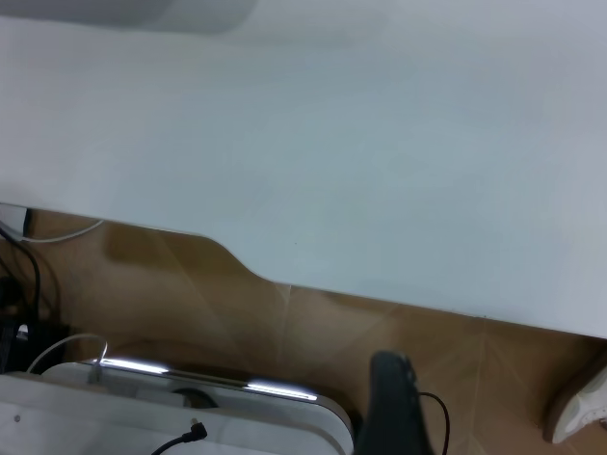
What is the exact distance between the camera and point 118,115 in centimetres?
44.9

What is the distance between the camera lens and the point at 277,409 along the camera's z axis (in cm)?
97.8

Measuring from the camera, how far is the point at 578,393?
1.246 metres

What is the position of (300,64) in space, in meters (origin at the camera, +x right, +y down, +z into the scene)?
(-0.003, -0.121, 0.438)

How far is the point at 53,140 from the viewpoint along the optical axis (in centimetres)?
45.1

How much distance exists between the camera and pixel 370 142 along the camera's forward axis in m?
0.430

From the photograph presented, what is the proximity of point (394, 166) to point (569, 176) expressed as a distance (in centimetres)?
12.1

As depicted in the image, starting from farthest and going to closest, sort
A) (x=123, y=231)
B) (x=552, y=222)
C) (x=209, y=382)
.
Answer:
(x=123, y=231) > (x=209, y=382) > (x=552, y=222)

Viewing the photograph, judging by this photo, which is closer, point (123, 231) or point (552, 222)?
point (552, 222)

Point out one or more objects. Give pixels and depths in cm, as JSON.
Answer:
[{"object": "white shoe", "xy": [585, 412], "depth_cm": 123.3}]

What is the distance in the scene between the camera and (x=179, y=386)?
96.4 cm

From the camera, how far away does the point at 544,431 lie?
1.292 meters

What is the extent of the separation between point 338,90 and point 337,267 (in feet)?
0.429

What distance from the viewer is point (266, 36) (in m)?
0.442

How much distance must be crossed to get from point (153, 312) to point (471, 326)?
73.1 centimetres

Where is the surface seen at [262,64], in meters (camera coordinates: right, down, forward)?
(-0.031, -0.122, 0.441)

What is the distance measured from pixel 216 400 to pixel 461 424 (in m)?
0.630

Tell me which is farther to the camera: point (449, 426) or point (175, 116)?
point (449, 426)
